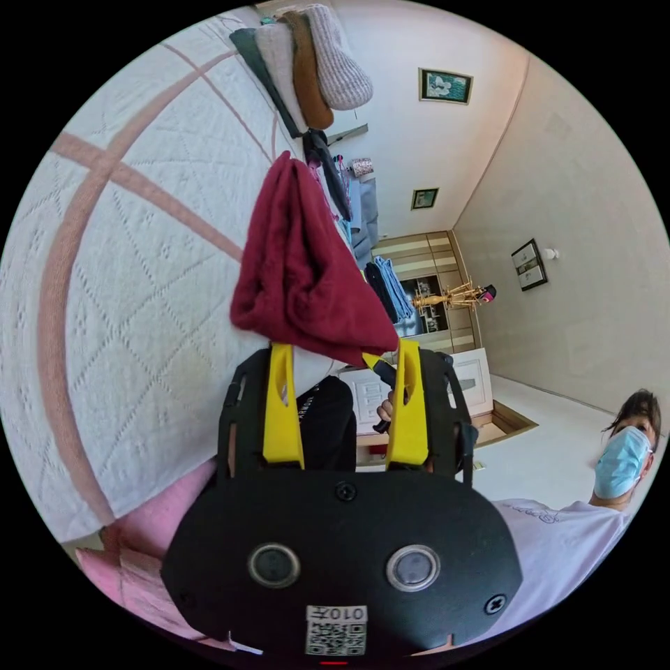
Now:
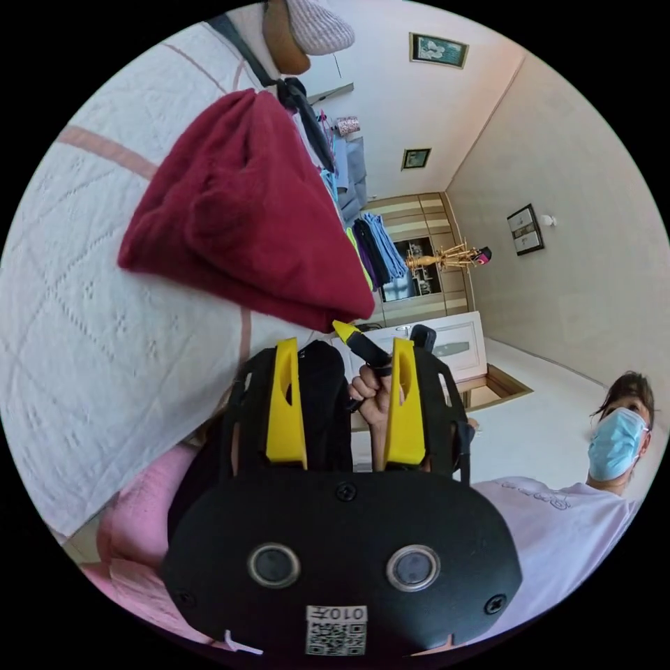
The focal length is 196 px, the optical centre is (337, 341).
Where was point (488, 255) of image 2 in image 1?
[492, 292]
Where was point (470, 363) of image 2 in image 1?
[476, 400]
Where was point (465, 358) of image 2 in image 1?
[471, 395]
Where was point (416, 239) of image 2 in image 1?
[424, 277]
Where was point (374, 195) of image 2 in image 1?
[385, 234]
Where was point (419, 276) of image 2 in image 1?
[426, 314]
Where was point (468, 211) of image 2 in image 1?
[474, 249]
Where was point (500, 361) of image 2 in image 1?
[506, 397]
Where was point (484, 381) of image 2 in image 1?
[490, 418]
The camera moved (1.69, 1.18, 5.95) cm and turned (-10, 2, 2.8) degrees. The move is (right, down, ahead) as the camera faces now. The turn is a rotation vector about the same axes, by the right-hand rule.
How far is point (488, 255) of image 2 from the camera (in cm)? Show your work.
Same point in image 1: (492, 292)
Lens distortion: too large to triangulate
Depth by eye ≈ 173.6 cm
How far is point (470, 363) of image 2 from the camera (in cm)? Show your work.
Same point in image 1: (476, 400)
Lens distortion: too large to triangulate
Depth by eye ≈ 259.4 cm
